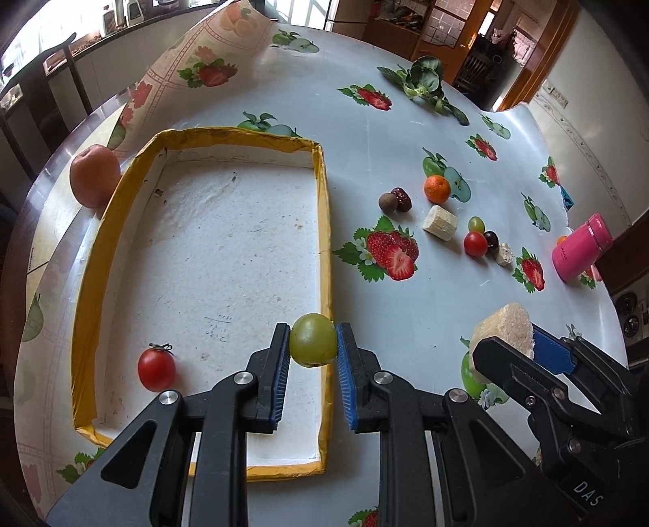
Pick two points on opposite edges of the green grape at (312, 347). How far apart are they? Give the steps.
Real size ≈ 2.5 cm
Edge pixels: (311, 313), (314, 366)
Apparent size = sqrt((314 - 311)^2 + (366 - 313)^2) = 53 px
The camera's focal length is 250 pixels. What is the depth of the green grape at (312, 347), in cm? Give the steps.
Distance = focal length * real size / apparent size = 250 * 2.5 / 53 = 11.8 cm
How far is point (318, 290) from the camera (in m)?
0.21
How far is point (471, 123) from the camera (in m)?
0.39
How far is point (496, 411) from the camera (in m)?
0.17
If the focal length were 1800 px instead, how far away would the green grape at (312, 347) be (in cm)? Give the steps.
Distance = focal length * real size / apparent size = 1800 * 2.5 / 53 = 84.9 cm
